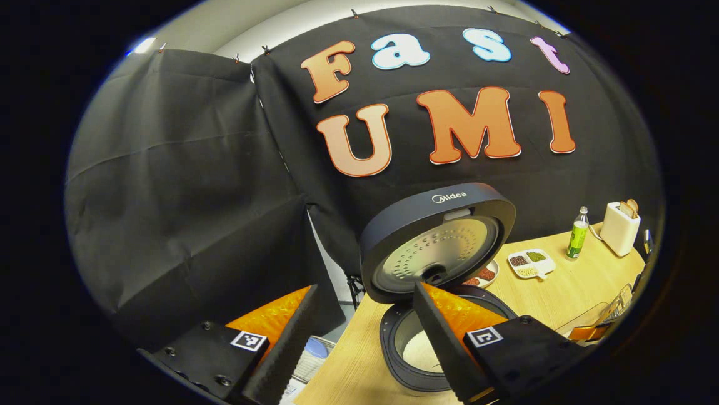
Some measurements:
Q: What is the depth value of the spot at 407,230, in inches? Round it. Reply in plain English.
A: 8 inches or so.
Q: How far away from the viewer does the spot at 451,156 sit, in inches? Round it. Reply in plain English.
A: Looks like 25 inches.
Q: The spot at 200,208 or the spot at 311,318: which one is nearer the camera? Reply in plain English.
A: The closer one is the spot at 311,318.
